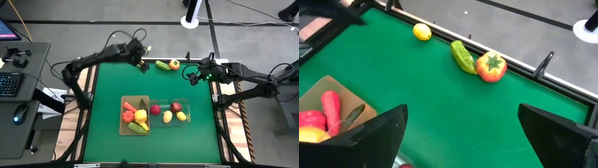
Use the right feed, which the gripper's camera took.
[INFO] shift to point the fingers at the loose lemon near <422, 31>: left: 10.7 cm, up: 4.3 cm
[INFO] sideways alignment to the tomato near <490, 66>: right: 8.9 cm
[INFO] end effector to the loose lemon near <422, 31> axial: 42.8 cm
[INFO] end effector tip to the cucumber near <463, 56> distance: 34.1 cm
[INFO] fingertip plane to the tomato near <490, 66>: 28.6 cm
